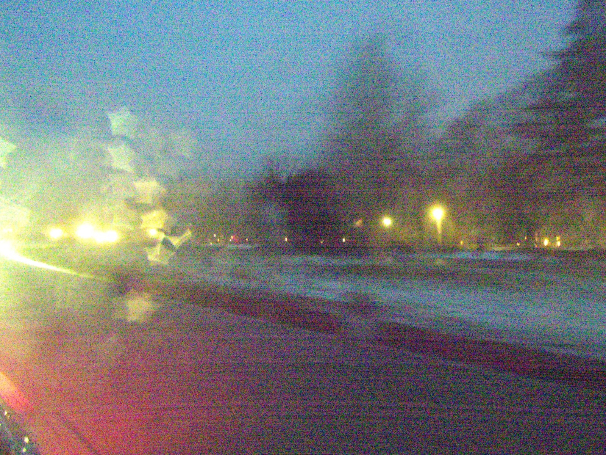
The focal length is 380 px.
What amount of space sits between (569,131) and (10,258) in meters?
34.6

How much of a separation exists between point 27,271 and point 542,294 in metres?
18.3

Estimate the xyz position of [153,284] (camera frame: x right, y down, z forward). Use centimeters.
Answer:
(-391, 146, 984)

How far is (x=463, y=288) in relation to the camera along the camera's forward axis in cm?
1021

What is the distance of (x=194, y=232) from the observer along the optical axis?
1618 inches

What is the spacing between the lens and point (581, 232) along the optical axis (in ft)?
178

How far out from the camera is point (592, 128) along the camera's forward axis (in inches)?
852

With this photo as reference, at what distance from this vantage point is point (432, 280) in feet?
41.1

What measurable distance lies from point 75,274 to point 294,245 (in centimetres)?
3217

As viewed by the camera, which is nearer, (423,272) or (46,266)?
(423,272)

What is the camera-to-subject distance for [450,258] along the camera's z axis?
26702mm

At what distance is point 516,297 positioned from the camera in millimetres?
8637

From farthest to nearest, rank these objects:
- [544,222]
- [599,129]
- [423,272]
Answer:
1. [544,222]
2. [599,129]
3. [423,272]

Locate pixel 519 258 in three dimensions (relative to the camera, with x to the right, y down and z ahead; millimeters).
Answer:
(14075, 1963, 24833)

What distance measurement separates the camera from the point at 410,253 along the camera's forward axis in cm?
2969

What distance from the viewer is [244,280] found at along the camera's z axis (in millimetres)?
10595

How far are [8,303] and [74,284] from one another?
3.13 metres

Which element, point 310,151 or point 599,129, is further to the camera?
point 599,129

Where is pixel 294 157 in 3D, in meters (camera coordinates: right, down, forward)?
(-1.03, -8.71, 48.82)

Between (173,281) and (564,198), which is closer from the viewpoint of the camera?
(173,281)

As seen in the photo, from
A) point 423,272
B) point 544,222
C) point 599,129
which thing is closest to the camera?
point 423,272

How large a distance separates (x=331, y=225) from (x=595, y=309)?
29488mm

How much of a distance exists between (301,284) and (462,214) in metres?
8.10
